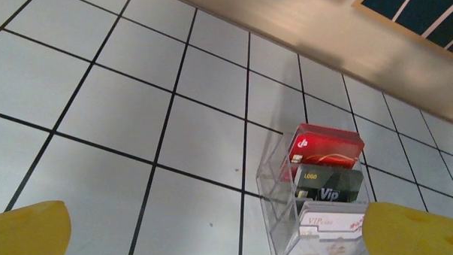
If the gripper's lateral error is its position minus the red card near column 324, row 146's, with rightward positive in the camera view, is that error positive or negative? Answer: Negative
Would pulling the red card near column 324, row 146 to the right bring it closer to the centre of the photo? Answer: No
